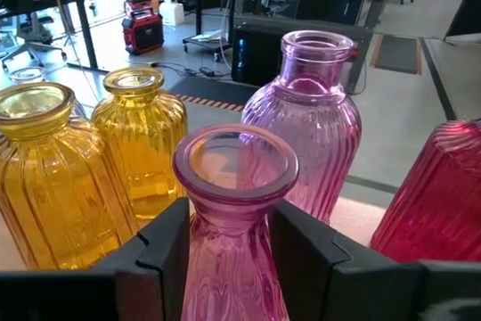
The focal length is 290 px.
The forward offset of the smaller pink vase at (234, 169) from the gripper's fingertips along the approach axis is 0.3 inches.
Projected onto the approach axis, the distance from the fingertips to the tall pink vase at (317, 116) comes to 1.2 inches.
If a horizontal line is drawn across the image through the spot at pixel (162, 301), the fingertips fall above it.
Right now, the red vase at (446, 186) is 4.1 inches from the gripper tips.
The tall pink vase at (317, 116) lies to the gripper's right.
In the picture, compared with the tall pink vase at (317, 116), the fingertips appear lower.
